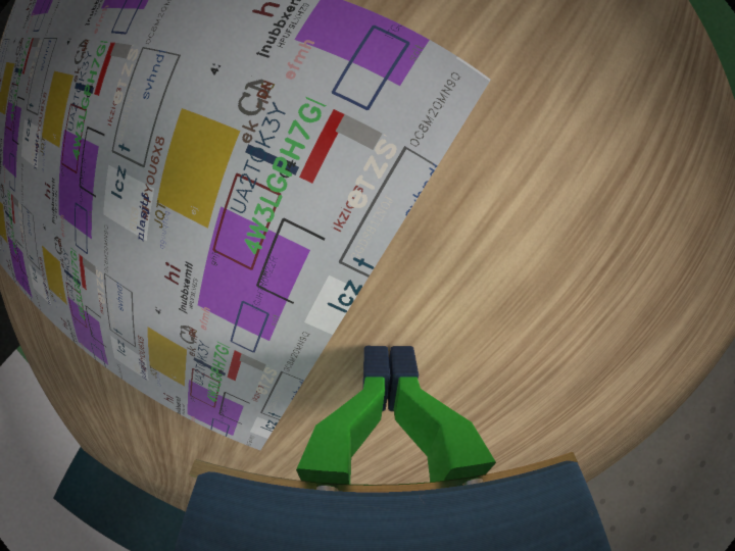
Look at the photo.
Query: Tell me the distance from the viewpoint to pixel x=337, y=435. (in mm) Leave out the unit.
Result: 65
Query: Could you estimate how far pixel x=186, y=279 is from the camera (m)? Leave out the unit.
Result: 0.087
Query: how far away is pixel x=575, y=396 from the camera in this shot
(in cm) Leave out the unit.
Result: 12.1
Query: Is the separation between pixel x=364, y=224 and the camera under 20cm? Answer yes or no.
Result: yes
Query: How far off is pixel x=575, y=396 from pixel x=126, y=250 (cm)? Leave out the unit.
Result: 23.3
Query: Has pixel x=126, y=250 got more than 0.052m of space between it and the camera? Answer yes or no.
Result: yes
